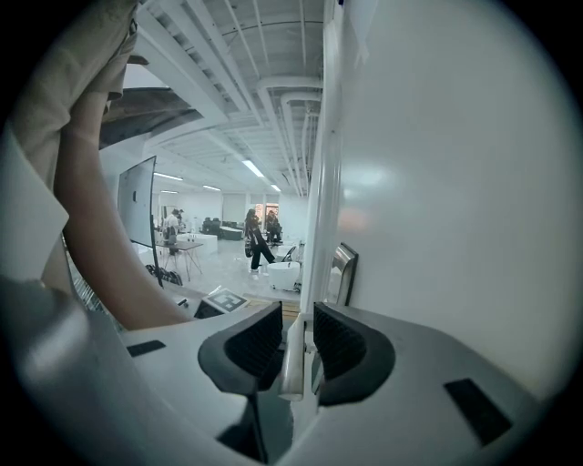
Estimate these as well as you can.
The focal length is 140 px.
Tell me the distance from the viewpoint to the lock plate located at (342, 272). 17.4 centimeters
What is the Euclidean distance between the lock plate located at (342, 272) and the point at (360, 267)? 3.8 centimeters
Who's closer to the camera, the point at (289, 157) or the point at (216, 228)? the point at (289, 157)
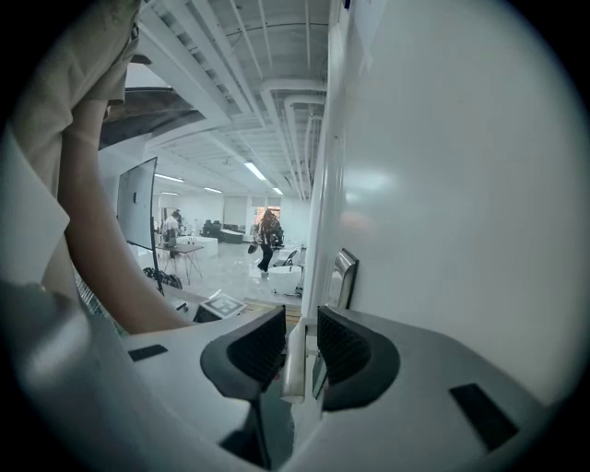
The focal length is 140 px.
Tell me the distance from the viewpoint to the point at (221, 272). 326.0 centimeters
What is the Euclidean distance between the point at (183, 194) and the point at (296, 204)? 376.8 centimeters
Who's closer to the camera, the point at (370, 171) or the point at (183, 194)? the point at (370, 171)
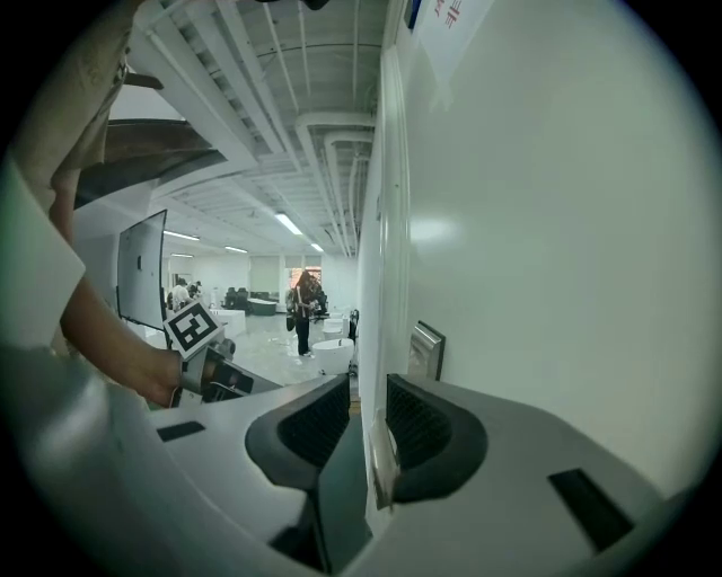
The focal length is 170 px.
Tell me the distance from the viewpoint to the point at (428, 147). 18.2 centimeters
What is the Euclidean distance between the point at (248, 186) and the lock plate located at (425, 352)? 281.0 centimeters
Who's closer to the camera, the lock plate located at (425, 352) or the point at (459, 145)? the point at (459, 145)
